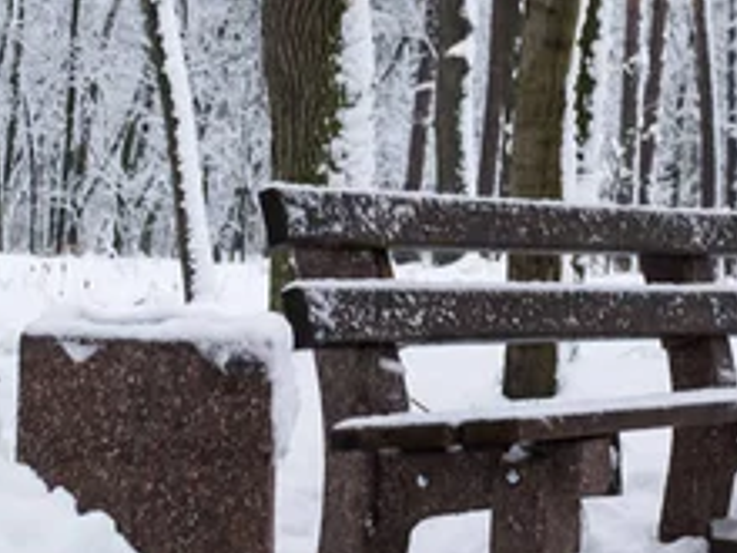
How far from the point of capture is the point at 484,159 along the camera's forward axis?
18.7 metres

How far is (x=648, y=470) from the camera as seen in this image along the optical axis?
18.4 feet

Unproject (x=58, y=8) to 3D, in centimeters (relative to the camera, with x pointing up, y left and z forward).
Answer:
(566, 649, 3200)

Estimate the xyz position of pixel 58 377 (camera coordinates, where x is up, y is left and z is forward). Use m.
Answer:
(-0.21, 0.66, 3.34)

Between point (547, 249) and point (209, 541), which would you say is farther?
point (547, 249)

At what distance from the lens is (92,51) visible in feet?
88.8

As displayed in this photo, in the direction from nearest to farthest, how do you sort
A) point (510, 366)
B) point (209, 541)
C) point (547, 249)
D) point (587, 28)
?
point (209, 541) → point (547, 249) → point (510, 366) → point (587, 28)

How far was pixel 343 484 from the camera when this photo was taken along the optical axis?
3.66 metres

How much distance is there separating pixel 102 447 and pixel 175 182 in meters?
7.07

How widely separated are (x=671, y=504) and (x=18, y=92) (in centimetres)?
2511

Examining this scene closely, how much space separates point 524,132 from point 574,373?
231cm

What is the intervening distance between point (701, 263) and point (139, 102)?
27070 mm

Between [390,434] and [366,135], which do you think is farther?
[366,135]

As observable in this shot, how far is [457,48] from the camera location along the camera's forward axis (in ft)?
42.0

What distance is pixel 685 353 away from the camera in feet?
15.4

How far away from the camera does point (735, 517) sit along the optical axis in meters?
4.75

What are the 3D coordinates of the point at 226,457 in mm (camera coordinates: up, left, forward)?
(-371, 290, 3174)

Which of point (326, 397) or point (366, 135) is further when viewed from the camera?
point (366, 135)

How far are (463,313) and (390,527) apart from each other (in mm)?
552

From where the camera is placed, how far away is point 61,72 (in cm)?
2908

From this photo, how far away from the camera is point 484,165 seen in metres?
19.2

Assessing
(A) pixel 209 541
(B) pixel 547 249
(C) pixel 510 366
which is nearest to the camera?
(A) pixel 209 541

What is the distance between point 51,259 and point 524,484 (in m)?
12.8
